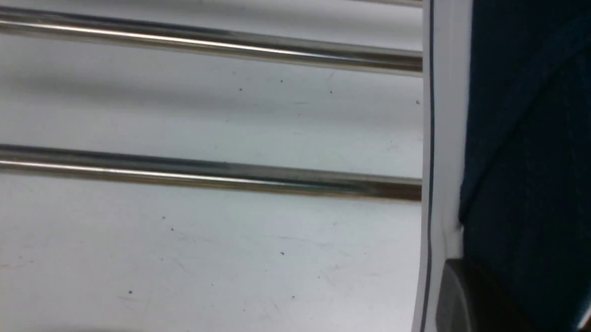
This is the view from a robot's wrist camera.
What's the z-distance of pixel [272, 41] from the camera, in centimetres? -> approx. 27.5 cm
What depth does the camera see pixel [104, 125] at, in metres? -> approx. 0.258 m
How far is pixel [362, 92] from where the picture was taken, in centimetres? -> approx. 27.8 cm
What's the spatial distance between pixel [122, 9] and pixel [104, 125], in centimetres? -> approx. 7.6 cm
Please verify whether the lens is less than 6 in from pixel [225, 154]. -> no
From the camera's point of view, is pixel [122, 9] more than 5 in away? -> yes
